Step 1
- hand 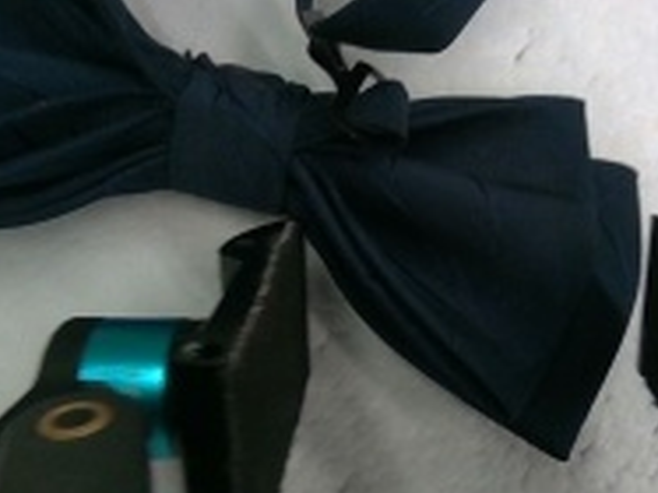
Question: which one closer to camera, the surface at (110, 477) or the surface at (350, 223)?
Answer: surface at (110, 477)

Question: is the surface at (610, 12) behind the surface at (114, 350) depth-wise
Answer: yes

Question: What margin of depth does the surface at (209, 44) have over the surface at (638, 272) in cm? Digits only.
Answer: 3

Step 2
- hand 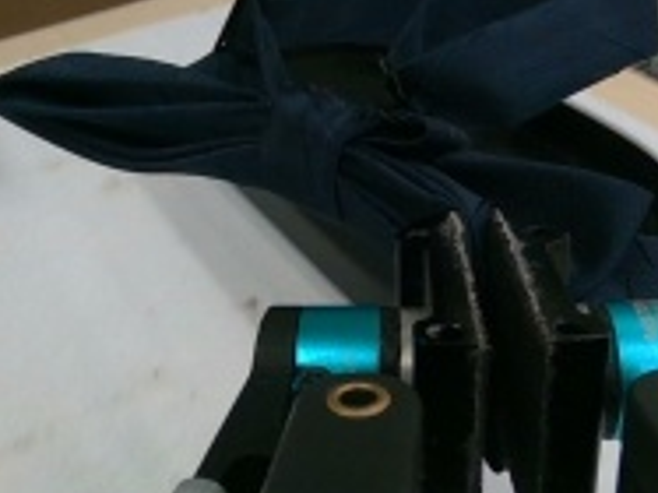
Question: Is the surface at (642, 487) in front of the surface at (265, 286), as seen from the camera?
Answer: yes

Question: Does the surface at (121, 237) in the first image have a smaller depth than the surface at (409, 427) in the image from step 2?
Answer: no

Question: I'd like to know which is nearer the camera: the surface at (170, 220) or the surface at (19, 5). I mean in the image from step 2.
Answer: surface at (170, 220)

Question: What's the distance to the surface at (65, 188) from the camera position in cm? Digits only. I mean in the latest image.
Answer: 42

